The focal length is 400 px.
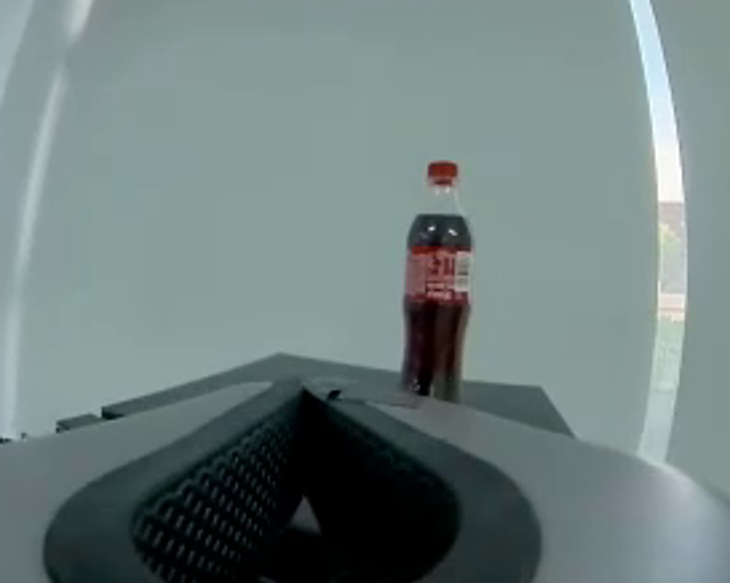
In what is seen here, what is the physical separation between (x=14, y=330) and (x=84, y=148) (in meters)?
0.65

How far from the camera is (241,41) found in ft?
2.79

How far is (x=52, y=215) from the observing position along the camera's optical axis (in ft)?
3.36

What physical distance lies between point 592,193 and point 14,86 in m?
1.59

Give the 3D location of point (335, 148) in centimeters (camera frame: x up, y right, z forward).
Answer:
(29.9, -5.8, 81.0)

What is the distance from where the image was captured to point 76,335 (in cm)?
100.5

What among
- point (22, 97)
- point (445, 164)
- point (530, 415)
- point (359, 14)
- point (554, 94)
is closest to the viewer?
point (445, 164)

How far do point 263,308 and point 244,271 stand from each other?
0.306 ft

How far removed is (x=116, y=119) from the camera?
0.95 m

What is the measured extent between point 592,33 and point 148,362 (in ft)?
4.16

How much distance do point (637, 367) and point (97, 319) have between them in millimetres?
1250

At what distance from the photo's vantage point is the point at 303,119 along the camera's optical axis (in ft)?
2.70

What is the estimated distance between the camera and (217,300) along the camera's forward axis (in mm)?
890

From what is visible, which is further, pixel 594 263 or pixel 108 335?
pixel 108 335

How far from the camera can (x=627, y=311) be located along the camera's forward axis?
708 mm

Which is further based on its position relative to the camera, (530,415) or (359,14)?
(359,14)

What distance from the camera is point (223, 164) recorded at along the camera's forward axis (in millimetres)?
873

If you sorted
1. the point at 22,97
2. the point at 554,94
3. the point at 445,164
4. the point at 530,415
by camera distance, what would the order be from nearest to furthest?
the point at 445,164, the point at 530,415, the point at 554,94, the point at 22,97

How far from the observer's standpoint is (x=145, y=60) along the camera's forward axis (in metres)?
0.93

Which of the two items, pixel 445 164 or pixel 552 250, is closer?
pixel 445 164

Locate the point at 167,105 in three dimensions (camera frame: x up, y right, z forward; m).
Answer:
(0.479, -0.527, 0.910)

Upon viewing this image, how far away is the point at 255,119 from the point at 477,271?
59.4 centimetres

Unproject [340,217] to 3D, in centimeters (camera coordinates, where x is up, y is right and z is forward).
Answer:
(14.8, -4.8, 81.6)
